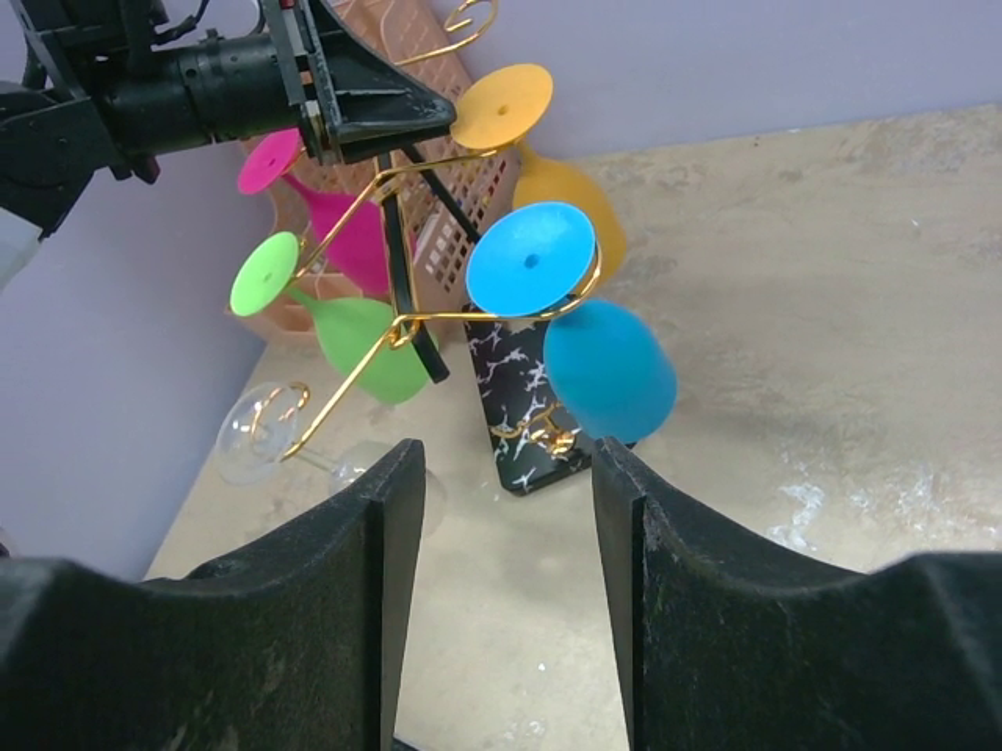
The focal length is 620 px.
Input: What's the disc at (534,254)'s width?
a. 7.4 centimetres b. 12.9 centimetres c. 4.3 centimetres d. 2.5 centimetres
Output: a. 7.4 centimetres
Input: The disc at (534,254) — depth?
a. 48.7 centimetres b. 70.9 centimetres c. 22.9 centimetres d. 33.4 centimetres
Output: d. 33.4 centimetres
